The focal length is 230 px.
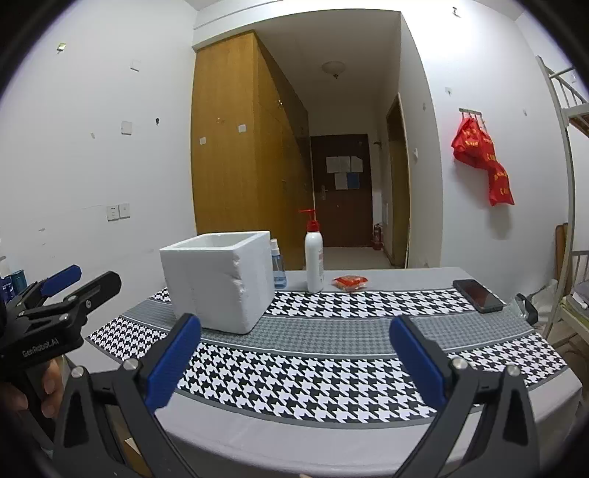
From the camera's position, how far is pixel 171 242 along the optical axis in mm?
1487

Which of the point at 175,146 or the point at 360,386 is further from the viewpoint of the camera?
the point at 175,146

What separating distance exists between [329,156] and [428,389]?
414.2 cm

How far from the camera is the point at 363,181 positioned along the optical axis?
374.4cm

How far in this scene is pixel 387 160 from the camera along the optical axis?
2.864m

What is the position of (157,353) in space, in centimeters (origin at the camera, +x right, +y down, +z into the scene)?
(-5.5, 4.1, 7.1)

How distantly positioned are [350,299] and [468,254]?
1.297 m

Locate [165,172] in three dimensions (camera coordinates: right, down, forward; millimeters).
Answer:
(-937, -566, 1374)

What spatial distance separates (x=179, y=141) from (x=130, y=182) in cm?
60.4

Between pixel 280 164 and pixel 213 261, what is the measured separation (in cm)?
194.5

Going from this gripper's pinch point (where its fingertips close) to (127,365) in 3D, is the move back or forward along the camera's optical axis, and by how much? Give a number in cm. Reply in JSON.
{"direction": "back", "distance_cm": 7.0}

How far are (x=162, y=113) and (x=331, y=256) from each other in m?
3.039

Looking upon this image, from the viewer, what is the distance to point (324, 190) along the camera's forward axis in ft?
12.964

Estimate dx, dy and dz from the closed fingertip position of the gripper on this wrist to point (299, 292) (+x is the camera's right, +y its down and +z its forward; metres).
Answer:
(0.010, 0.069, 0.432)

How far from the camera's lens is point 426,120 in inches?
48.62

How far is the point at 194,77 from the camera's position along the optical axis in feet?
4.736

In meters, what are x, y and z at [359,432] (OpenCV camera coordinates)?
(0.069, 0.195, 0.175)

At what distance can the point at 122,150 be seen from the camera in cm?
95.9

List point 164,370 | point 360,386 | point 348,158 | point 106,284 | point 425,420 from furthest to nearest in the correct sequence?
point 348,158, point 360,386, point 425,420, point 106,284, point 164,370

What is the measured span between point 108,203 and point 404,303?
4.689ft

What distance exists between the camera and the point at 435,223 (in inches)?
53.57

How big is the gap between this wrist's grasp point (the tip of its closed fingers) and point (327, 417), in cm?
17.5

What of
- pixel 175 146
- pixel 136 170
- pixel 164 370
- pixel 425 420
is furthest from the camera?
pixel 175 146

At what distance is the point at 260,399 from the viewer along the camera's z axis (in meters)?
0.237

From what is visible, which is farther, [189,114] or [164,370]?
[189,114]

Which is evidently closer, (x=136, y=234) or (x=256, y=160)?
(x=136, y=234)

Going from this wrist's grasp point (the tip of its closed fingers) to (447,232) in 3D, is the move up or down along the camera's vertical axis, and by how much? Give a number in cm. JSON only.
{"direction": "up", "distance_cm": 15.0}
